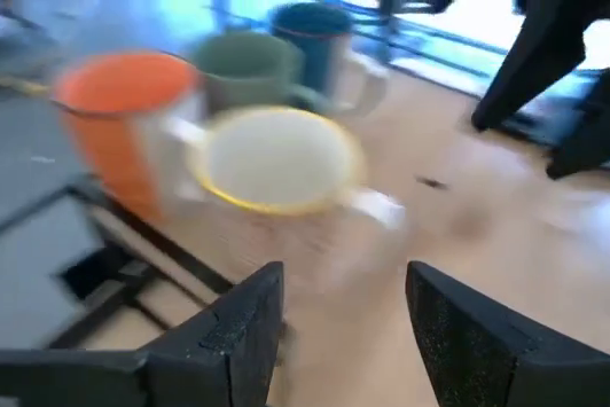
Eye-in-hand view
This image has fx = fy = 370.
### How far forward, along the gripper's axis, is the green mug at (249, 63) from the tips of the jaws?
252 mm

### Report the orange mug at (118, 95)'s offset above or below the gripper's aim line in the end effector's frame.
43 mm up

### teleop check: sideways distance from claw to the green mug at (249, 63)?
64 mm left

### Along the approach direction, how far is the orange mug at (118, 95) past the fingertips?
175 mm

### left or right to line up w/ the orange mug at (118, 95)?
Left

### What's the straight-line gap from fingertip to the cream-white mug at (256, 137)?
131 mm

